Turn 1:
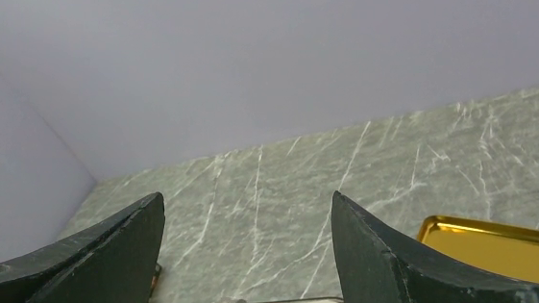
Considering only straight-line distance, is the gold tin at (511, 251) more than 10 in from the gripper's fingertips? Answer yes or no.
Yes
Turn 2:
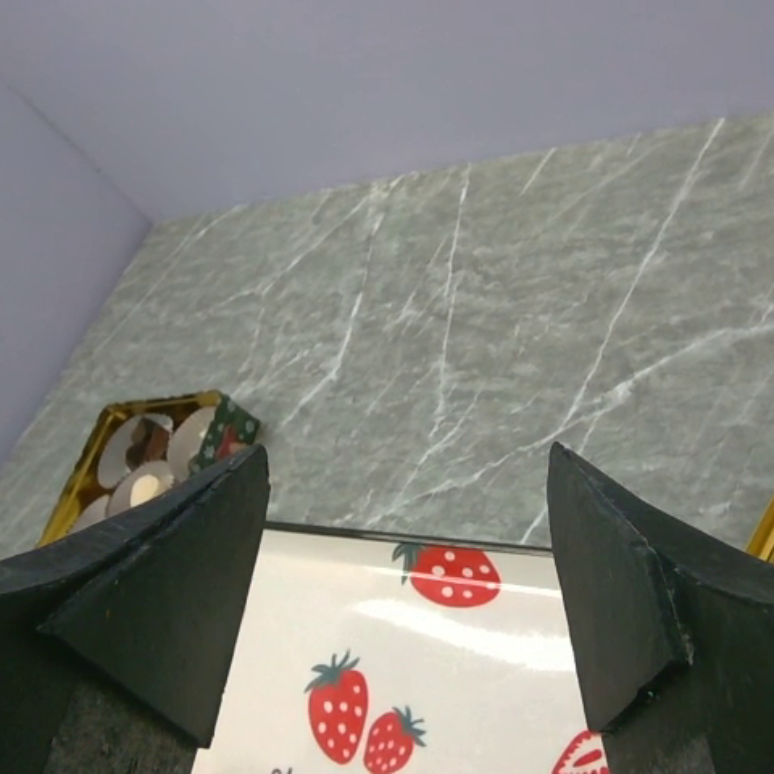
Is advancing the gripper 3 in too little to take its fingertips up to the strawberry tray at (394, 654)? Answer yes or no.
No
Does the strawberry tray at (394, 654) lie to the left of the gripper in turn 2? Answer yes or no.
Yes
